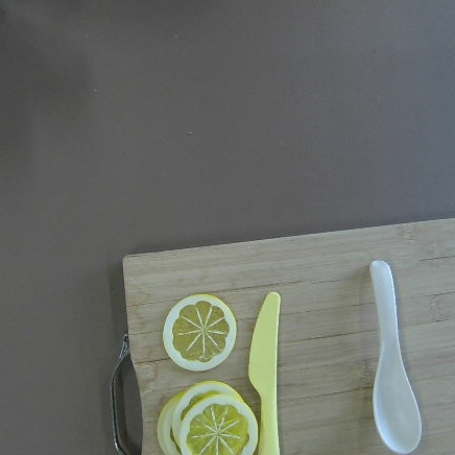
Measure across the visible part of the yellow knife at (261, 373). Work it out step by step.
Real span: about 2.2 cm
Opposite edges: (248, 373), (276, 373)
Span in the image = 276 - 248 = 28 px
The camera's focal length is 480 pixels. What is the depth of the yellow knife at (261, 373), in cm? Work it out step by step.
Depth = focal length * real span / span in the image = 480 * 2.2 / 28 = 37.7 cm
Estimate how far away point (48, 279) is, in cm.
39.2
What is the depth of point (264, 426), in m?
0.372
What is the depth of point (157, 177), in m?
0.419
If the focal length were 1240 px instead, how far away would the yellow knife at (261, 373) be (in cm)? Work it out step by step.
Depth = focal length * real span / span in the image = 1240 * 2.2 / 28 = 97.4 cm
